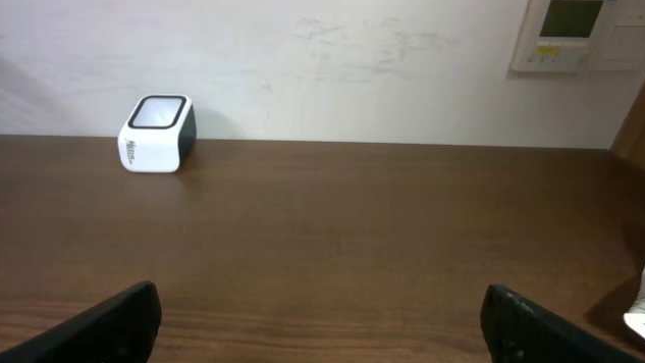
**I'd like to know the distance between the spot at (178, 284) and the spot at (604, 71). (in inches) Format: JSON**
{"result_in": 29.2}

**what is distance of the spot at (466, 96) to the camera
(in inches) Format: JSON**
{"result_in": 23.4}

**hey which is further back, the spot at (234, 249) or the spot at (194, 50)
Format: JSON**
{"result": "spot at (194, 50)"}

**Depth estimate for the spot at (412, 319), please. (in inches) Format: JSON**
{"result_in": 11.5}

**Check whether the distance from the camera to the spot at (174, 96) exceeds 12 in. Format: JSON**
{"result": true}

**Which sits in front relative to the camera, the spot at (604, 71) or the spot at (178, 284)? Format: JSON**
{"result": "spot at (178, 284)"}

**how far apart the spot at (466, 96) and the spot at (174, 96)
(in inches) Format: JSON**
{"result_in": 20.0}

